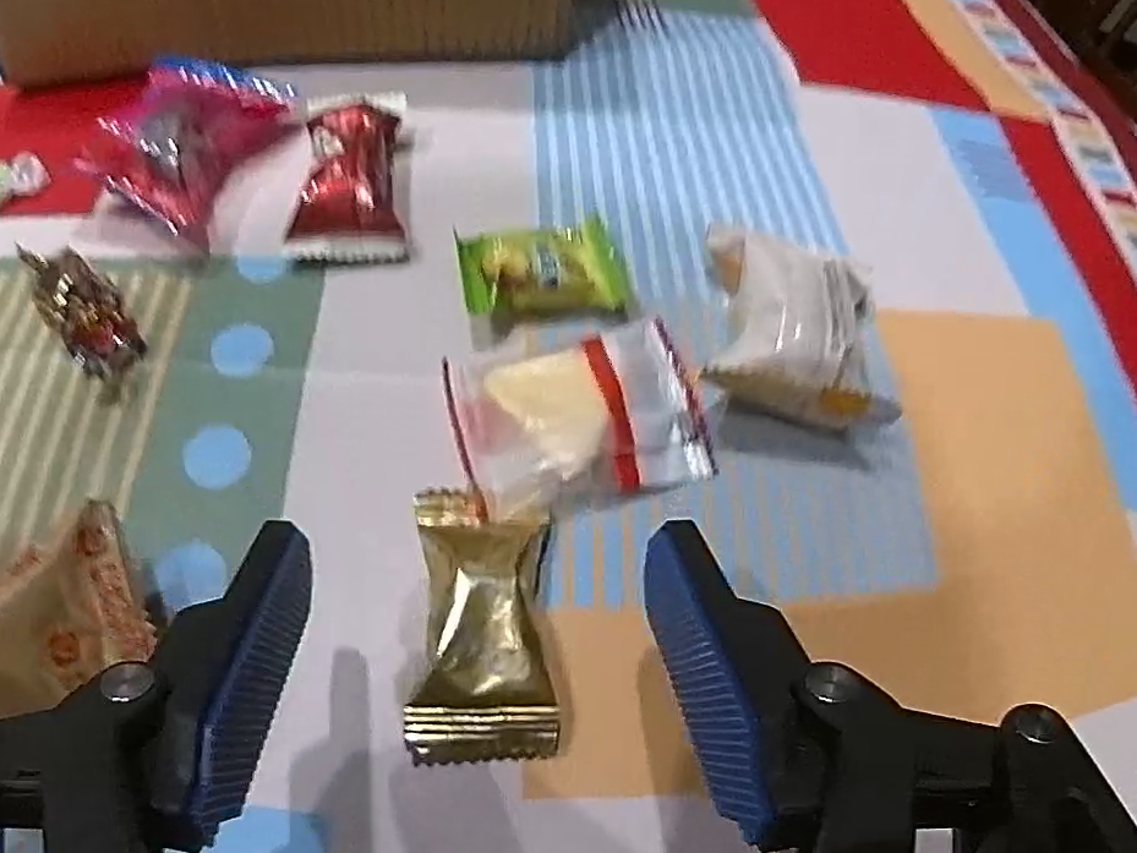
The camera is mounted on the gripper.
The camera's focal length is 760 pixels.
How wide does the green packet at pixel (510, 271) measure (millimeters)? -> It measures about 23 millimeters.
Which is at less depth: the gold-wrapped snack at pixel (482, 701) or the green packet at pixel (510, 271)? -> Closer: the gold-wrapped snack
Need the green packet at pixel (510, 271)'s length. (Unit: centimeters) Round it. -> Approximately 4 centimeters.
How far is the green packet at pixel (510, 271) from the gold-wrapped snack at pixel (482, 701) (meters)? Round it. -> Roughly 0.10 meters.
